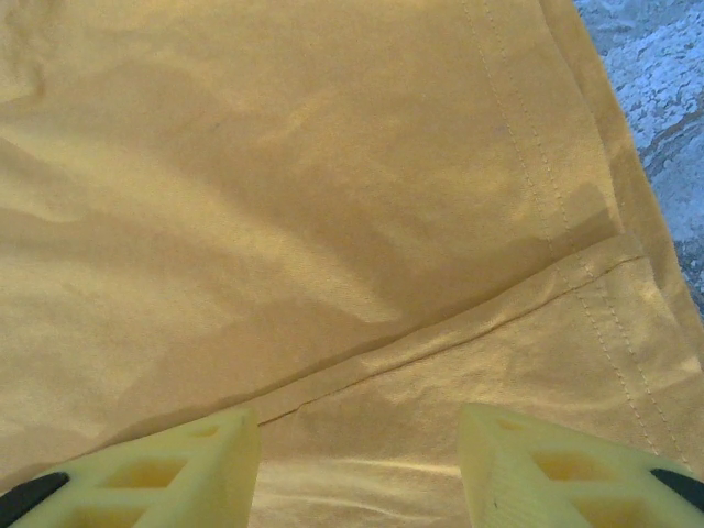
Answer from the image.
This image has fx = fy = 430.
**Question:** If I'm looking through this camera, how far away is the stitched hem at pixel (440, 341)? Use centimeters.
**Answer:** I'd estimate 14.2 cm.

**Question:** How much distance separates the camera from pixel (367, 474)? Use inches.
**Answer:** 5.8 in or so.

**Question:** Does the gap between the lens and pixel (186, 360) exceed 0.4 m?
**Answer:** no

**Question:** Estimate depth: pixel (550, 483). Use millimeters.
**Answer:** Maybe 61 mm.

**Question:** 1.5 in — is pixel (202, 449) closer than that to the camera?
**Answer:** no

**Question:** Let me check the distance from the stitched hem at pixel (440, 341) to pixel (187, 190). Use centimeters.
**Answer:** Just about 10.7 cm.

